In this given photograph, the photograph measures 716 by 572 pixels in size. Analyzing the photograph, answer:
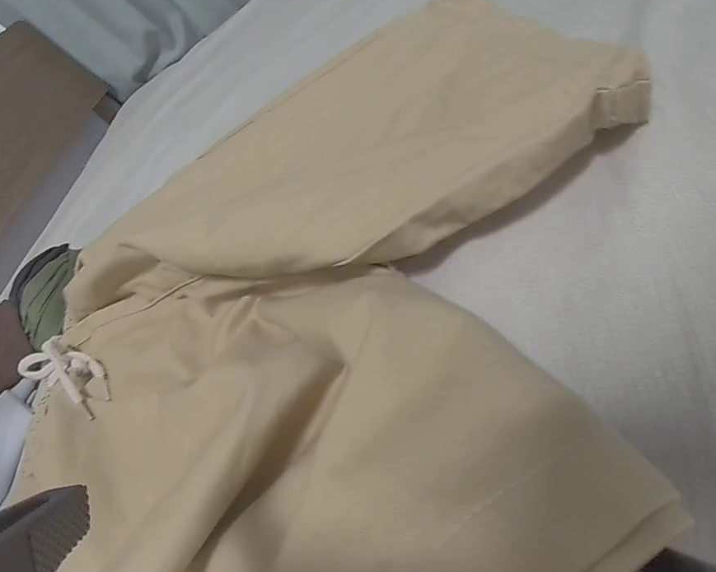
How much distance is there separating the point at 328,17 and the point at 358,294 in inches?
17.31

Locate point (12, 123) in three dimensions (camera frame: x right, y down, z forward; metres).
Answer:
(-0.949, -0.464, 0.906)

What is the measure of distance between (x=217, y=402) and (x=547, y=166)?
0.165m

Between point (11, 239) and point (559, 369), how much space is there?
1.188m

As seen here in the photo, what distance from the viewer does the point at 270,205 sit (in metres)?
0.191

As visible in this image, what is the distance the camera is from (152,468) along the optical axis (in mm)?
200

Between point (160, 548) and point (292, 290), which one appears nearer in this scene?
point (160, 548)

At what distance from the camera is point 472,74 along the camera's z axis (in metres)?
0.220

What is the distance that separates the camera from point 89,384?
0.939 feet

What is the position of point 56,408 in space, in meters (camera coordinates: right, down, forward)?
(-0.222, 0.094, 0.263)

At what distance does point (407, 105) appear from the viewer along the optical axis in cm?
23.9

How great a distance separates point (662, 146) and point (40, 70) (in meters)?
1.504

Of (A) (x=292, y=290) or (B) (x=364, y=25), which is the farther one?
(B) (x=364, y=25)

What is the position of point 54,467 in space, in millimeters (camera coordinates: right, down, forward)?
(-195, 122, 224)

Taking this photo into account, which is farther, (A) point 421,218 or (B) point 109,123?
(B) point 109,123

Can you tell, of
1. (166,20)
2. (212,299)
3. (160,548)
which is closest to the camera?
(160,548)

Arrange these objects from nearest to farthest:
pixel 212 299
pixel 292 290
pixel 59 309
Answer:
pixel 292 290 < pixel 212 299 < pixel 59 309

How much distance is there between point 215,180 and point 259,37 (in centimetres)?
46.1

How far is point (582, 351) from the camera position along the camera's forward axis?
0.127m

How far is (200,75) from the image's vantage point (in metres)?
0.713

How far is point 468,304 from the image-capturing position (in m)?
0.158

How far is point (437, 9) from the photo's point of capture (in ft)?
0.972

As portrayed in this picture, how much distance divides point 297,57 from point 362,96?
0.219 metres
